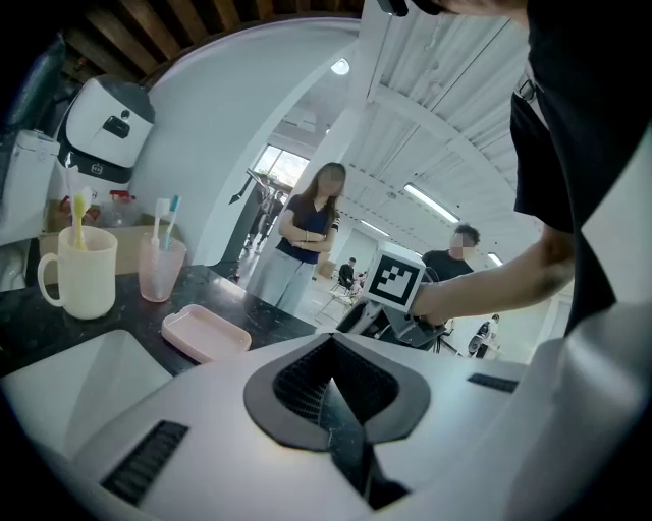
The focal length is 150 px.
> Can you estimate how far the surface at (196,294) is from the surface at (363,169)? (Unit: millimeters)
About 3469 millimeters.
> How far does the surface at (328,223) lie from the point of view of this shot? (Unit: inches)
About 40.2 inches.
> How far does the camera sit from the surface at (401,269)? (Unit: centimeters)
About 17.7 centimeters.
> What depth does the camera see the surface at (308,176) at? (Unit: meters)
About 1.410 meters.
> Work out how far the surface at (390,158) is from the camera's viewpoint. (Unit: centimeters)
About 218.8 centimeters.
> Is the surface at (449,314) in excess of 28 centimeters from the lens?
No.
